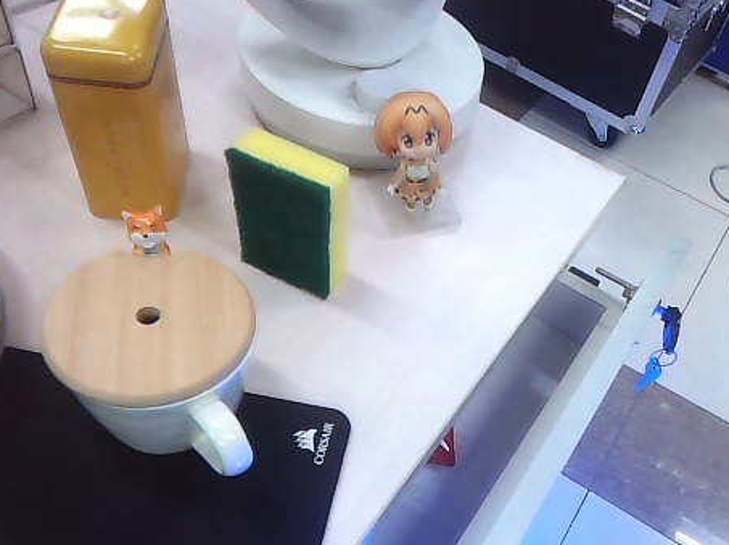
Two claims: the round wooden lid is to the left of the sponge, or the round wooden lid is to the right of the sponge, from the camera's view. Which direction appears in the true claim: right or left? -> Left.
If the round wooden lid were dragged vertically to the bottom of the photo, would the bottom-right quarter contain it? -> No.
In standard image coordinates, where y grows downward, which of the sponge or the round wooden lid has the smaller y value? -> The sponge.
